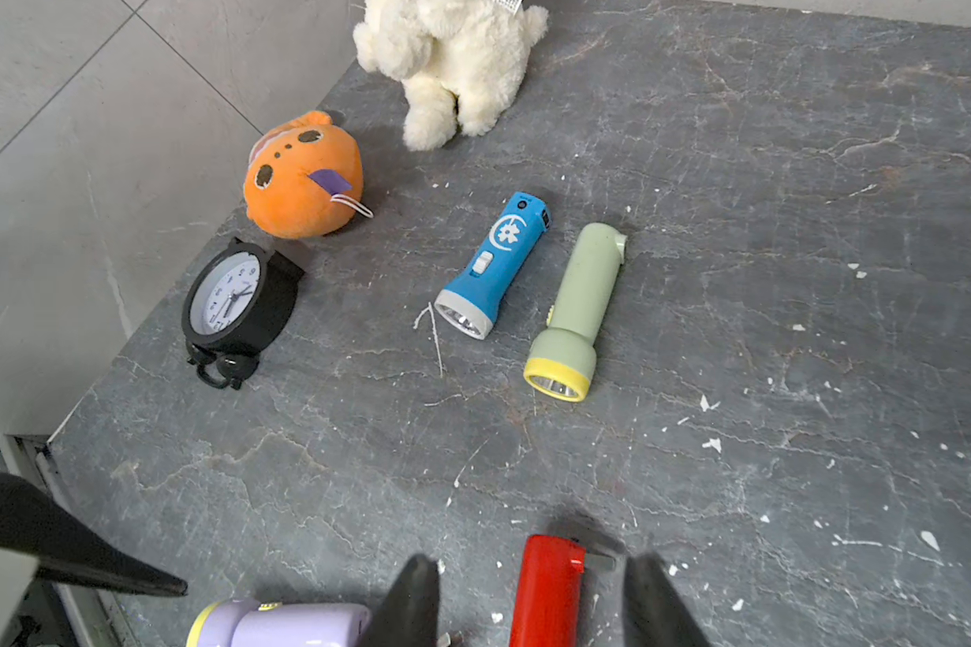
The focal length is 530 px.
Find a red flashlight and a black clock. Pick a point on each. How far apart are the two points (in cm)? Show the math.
Red flashlight: at (540, 627), depth ≈ 29.1 cm
Black clock: at (237, 299), depth ≈ 51.3 cm
Offset across the image ≈ 33.1 cm
Depth offset = 51.3 − 29.1 = 22.2 cm
Total distance = √(offset across the image² + depth offset²) = √(33.1² + 22.2²) = 39.9 cm
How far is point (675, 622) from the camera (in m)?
0.075
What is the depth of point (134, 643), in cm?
42.0
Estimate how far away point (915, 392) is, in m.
0.300
